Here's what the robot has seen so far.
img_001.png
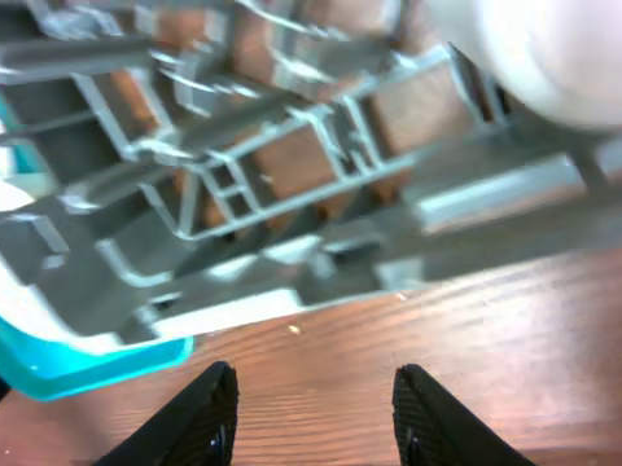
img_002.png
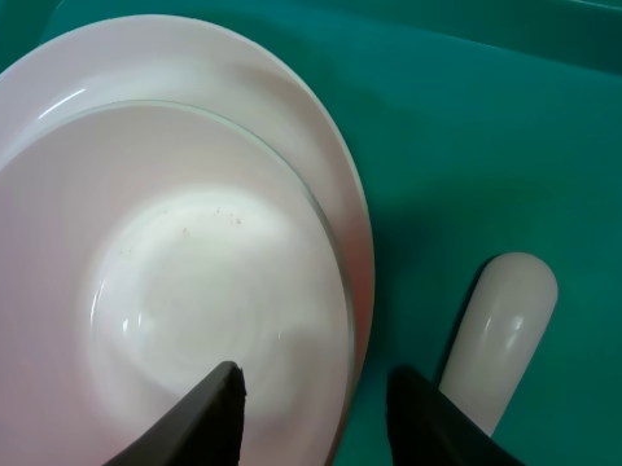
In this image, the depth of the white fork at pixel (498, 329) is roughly 12.0 centimetres.
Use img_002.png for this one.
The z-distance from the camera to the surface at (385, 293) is 13.6 centimetres.
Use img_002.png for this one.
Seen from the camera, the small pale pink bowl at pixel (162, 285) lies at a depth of 15.0 centimetres.
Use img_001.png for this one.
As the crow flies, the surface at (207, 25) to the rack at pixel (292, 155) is 7.3 centimetres.
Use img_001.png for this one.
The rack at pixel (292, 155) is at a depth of 21.6 centimetres.
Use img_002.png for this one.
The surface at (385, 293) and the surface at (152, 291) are 8.2 centimetres apart.
